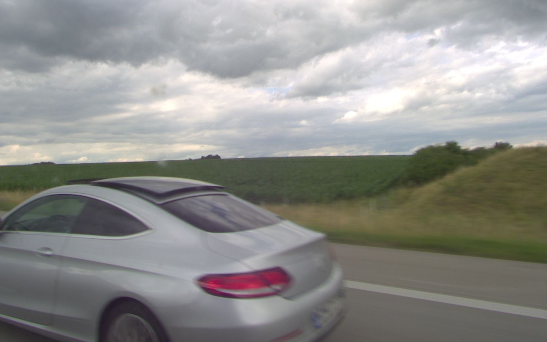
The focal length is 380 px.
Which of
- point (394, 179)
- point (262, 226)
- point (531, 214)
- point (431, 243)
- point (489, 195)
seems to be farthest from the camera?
point (394, 179)

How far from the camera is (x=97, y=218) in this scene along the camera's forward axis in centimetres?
283

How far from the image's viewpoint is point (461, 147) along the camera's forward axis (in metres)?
44.9

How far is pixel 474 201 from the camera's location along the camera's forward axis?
21.4 metres

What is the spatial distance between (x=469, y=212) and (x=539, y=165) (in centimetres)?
645

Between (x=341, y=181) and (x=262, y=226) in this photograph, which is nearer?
(x=262, y=226)

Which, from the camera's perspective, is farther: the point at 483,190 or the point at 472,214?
the point at 483,190

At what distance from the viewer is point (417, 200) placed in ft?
89.7

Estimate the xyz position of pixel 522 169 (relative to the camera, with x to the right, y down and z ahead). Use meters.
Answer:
(14.53, -0.08, 23.35)

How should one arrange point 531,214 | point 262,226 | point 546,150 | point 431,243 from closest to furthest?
1. point 262,226
2. point 431,243
3. point 531,214
4. point 546,150

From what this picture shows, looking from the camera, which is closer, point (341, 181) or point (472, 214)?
point (472, 214)

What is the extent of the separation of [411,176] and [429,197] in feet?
51.9

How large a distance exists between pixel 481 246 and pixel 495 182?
695 inches

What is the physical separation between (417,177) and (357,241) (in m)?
32.6

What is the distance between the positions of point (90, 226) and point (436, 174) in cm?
3853

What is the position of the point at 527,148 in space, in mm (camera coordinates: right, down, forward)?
(16167, -1359, 25417)

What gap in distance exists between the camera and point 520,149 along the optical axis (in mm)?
25558

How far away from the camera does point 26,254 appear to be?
3020 mm

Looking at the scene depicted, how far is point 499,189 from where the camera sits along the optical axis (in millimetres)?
21891

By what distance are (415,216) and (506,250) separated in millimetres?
12896

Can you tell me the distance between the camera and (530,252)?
6.98m

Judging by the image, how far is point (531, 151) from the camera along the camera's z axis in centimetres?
2510

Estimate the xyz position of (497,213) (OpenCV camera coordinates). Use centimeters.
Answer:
(1135, 210, 2019)
